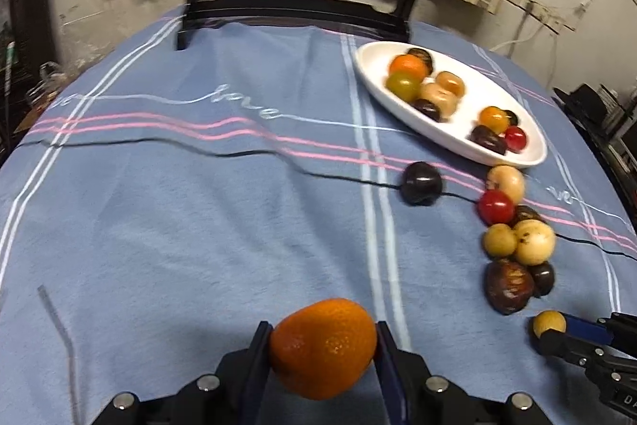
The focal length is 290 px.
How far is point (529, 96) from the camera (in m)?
0.40
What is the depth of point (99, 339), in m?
0.13
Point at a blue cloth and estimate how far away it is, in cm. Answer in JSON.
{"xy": [161, 248], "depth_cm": 16.1}
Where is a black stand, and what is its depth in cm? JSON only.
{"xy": [391, 26], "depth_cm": 37.1}
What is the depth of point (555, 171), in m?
0.29
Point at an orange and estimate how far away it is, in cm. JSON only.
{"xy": [322, 347], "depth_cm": 9.6}
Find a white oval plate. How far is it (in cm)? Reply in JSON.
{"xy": [373, 57], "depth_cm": 30.0}
